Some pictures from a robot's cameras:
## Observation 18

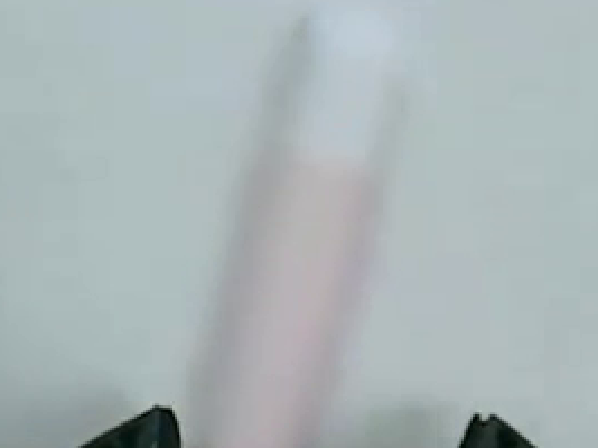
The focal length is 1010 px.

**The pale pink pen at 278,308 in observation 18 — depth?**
About 14.4 cm

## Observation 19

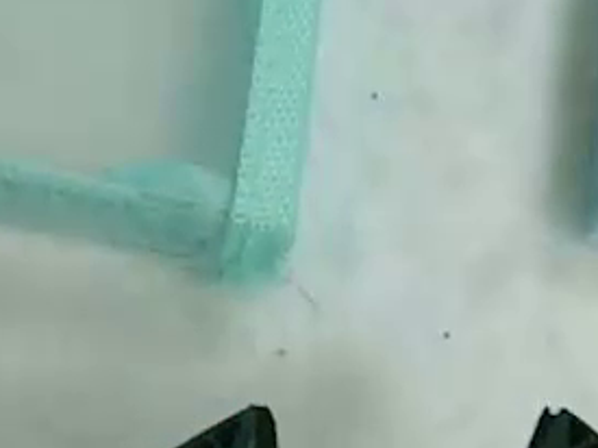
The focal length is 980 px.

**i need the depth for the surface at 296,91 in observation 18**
About 14.2 cm

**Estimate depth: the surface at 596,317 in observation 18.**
About 14.1 cm

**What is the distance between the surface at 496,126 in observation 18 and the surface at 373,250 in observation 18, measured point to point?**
About 2.3 cm

